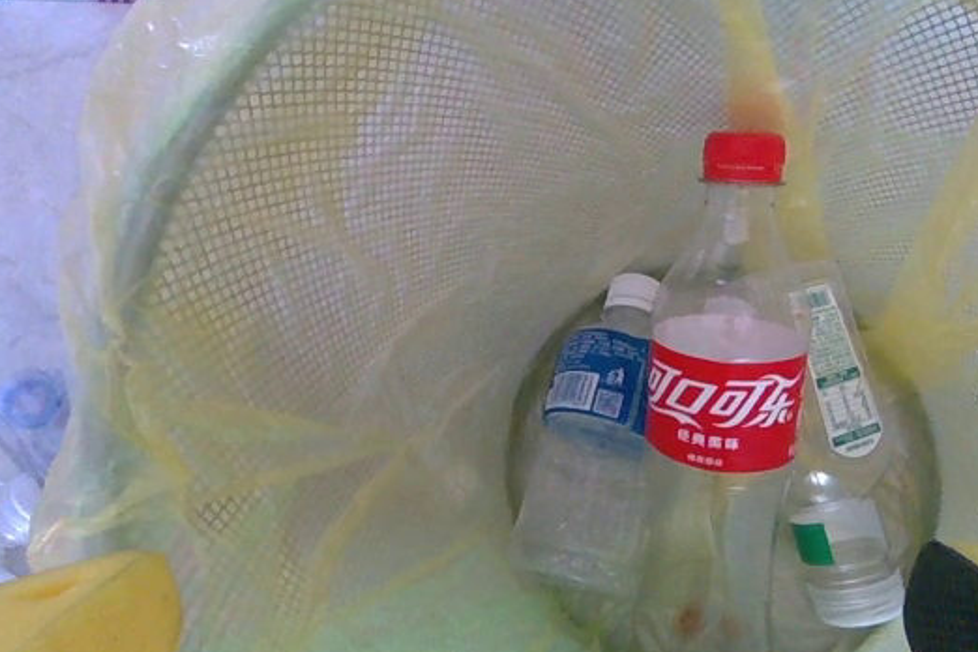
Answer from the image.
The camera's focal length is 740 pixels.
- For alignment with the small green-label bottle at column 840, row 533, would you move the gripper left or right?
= right
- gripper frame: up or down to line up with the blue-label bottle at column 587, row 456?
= down
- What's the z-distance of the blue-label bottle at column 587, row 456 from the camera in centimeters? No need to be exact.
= 35
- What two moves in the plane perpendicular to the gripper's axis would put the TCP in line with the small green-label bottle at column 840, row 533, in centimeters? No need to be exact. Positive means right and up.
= (14, -16)
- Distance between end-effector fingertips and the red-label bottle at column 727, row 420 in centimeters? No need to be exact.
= 20
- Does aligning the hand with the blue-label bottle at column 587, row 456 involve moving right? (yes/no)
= yes
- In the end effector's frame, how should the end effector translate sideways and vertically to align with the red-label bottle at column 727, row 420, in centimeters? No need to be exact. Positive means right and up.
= (7, -9)
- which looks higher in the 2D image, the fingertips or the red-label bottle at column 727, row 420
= the red-label bottle at column 727, row 420
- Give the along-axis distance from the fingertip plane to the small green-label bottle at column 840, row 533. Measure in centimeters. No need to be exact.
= 18
